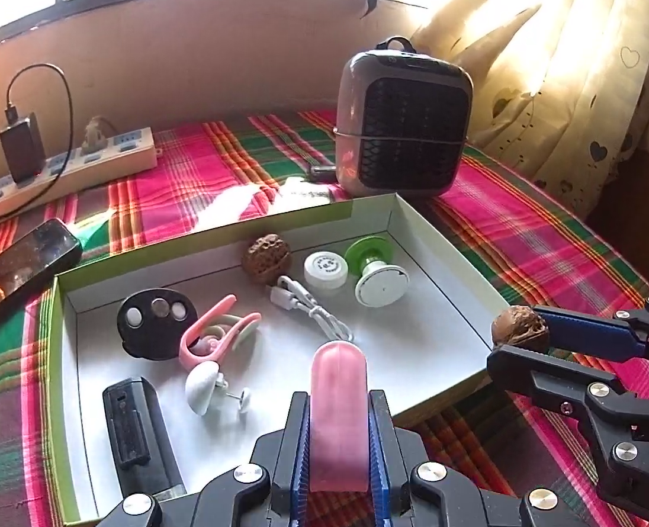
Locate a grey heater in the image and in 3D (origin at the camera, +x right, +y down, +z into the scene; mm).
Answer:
[403,134], at (64, -108, 286)

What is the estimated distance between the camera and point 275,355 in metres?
0.193

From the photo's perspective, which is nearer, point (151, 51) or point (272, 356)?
point (272, 356)

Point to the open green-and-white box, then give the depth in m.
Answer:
[456, 260], 0.225 m

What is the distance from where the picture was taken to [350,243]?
0.274 meters

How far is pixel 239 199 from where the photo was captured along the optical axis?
31.2 centimetres

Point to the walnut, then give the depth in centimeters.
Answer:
(520, 325), 13.0 centimeters

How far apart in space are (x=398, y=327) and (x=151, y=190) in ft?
0.848

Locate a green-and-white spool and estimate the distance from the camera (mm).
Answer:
(376, 273), 206 mm

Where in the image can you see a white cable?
(313, 309)

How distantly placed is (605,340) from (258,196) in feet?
0.923

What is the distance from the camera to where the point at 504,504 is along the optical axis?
0.062 metres

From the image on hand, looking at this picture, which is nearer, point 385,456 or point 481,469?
point 385,456

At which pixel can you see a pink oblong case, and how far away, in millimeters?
(338,413), 101 millimeters

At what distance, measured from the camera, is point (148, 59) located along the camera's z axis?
15.83 inches

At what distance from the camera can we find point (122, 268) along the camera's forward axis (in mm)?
199

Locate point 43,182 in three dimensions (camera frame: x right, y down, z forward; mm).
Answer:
(-293, -96, 294)

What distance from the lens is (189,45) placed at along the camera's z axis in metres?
0.415

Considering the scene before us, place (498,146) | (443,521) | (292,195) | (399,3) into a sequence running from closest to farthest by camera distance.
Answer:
(443,521)
(292,195)
(399,3)
(498,146)

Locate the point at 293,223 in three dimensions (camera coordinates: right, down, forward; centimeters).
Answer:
(-2.1, -2.7, 24.2)

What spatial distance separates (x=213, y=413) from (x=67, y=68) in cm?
49.2

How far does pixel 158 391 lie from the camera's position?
16.8cm

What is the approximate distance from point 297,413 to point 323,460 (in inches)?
0.64
